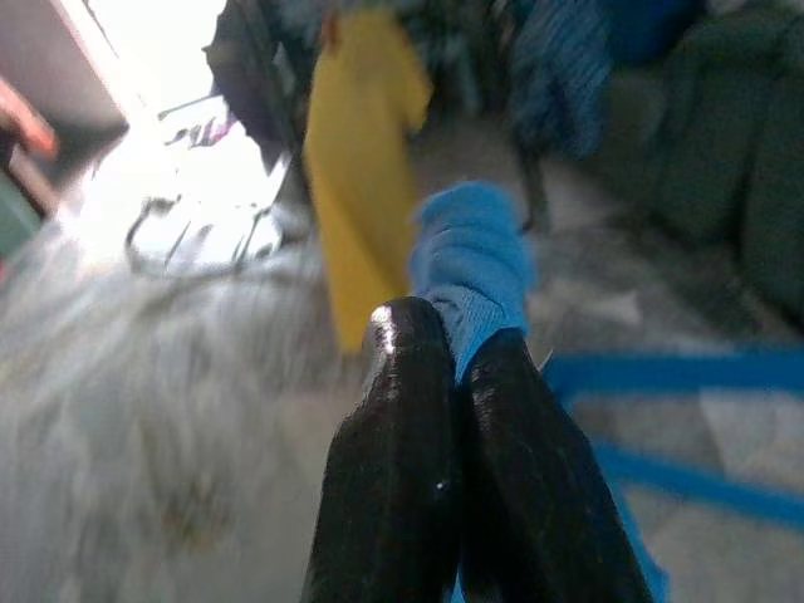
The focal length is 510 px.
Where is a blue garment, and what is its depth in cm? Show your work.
Location: (562, 59)
Opposite edges: (513, 75), (607, 80)
Apparent size = √((607 − 513)² + (80 − 75)²) = 94 px
Physical size ≈ 14.2 cm
Depth = focal length × physical size / apparent size = 510 × 14.2 / 94 = 77.0 cm
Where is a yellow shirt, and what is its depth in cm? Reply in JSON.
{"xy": [364, 238], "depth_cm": 76.1}
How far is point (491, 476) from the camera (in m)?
0.06
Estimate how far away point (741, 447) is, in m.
0.91
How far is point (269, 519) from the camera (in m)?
0.97
